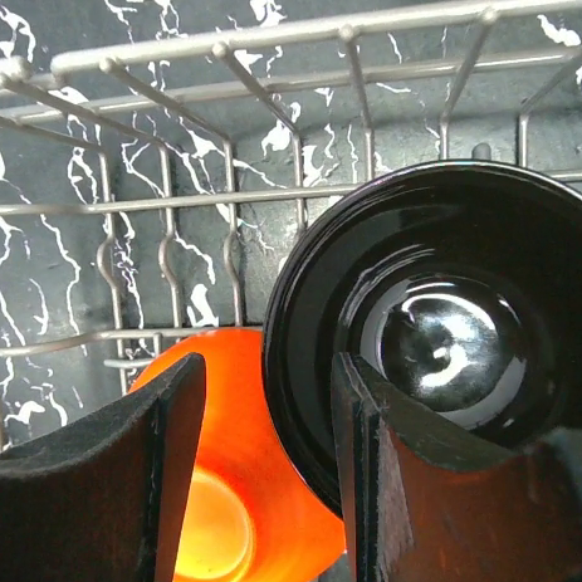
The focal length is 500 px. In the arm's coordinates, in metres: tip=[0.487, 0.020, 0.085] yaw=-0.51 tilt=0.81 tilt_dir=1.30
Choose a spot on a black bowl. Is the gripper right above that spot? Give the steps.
Black bowl: pixel (493, 294)
Spot straight below the gripper: (268, 361)
Offset right in the image ≈ 0.068 m
Offset up in the image ≈ 0.020 m
Image right, in the arm's axes = (cos(yaw), sin(yaw)) = (cos(-0.51), sin(-0.51)) = (0.873, -0.488)
Image up, in the arm's axes = (-sin(yaw), cos(yaw)) = (0.488, 0.873)
Move = offset right · image right + offset up · image up = 0.068 · (0.873, -0.488) + 0.020 · (0.488, 0.873) = (0.069, -0.016) m
Target = tip + move = (0.487, 0.020) + (0.069, -0.016) = (0.556, 0.004) m
Length of the move = √(0.069² + (-0.016)²) = 0.071 m
Lined up (within 0.02 m)? 0.071 ≥ 0.02, so no
